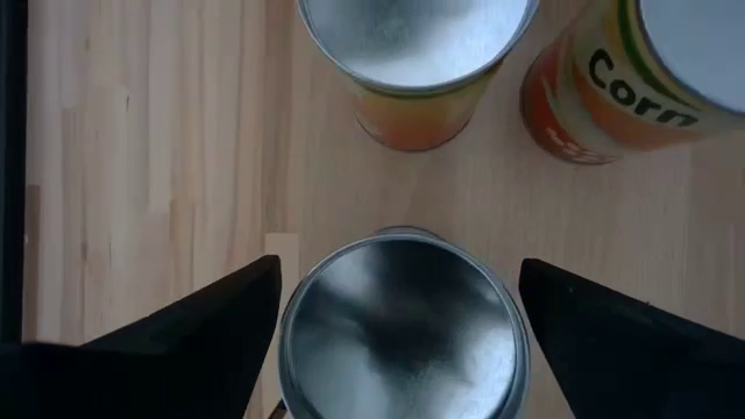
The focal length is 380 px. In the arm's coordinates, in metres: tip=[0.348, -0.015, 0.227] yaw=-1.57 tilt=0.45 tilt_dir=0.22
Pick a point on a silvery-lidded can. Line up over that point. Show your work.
Silvery-lidded can: at (401, 338)
Spot straight below the gripper: (410, 279)
Offset right in the image ≈ -0.003 m
Offset up in the image ≈ -0.016 m
Image right, in the arm's axes = (cos(yaw), sin(yaw)) = (cos(-1.57), sin(-1.57)) = (0.001, -1.000)
Image up, in the arm's axes = (-sin(yaw), cos(yaw)) = (1.000, 0.001)
Move = offset right × image right + offset up × image up = -0.003 × (0.001, -1.000) + (-0.016) × (1.000, 0.001) = (-0.016, 0.003) m
Target = tip + move = (0.348, -0.015) + (-0.016, 0.003) = (0.332, -0.012) m
Length of the move = √((-0.016)² + 0.003²) = 0.016 m
Lined up to begin with (within 0.02 m)? 0.016 < 0.02, so yes
